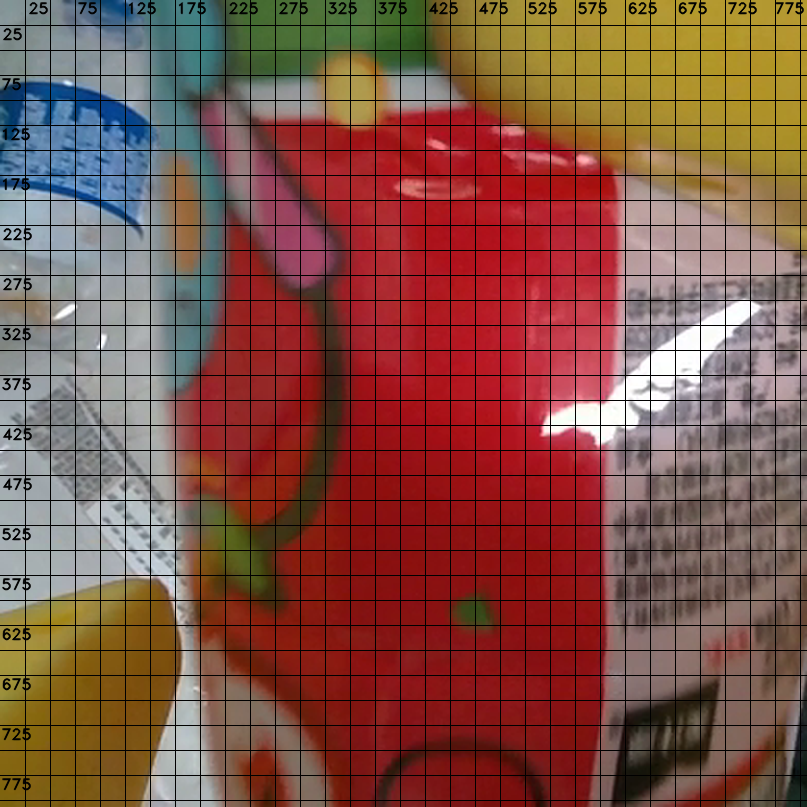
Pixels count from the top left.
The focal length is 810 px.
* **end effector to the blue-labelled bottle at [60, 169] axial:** 187 millimeters
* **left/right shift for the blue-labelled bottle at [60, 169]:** Left: 146 millimeters
